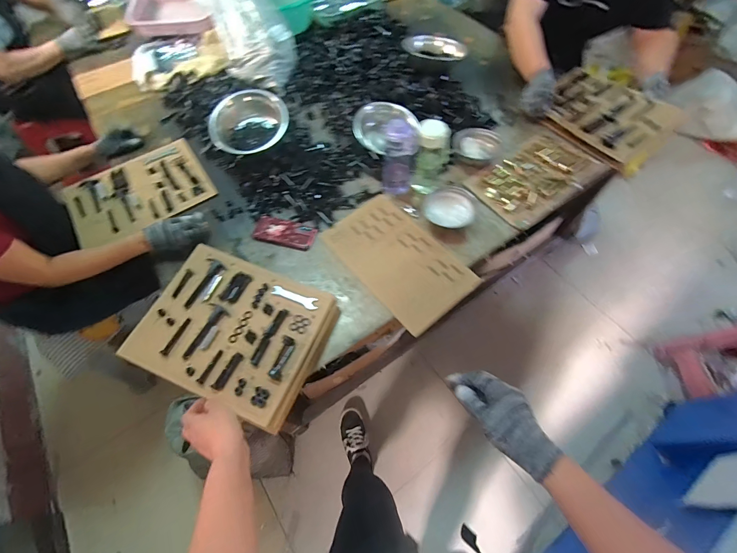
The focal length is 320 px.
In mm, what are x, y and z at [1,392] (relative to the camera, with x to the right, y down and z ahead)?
(-1487, 468, 1317)

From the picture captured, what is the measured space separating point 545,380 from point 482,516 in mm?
632

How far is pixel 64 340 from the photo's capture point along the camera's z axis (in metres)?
1.063

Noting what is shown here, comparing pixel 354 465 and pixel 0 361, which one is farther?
pixel 0 361

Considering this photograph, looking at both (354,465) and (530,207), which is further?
(354,465)

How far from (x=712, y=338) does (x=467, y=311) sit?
0.929 meters

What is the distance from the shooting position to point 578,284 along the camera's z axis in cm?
174.7

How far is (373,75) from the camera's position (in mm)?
1249

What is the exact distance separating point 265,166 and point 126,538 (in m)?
1.480

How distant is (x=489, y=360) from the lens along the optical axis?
148.7 cm

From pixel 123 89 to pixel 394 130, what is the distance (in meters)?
1.251

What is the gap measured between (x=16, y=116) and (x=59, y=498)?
1927mm

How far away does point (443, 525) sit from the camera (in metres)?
1.212

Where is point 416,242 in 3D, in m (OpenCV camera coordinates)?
(0.132, -0.093, 0.893)

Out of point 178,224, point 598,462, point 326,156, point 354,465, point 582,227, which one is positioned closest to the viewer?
point 178,224

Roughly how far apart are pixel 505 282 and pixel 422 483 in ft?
3.146

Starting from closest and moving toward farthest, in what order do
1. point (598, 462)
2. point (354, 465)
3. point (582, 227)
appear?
point (354, 465), point (598, 462), point (582, 227)

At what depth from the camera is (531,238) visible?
4.768ft

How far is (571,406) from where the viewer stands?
1.425 m

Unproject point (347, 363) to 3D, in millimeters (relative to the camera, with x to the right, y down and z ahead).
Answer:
(-83, 345, 1297)

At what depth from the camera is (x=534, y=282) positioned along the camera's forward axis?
1.602 meters

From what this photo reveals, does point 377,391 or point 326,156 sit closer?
point 326,156

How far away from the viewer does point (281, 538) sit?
1.184 metres
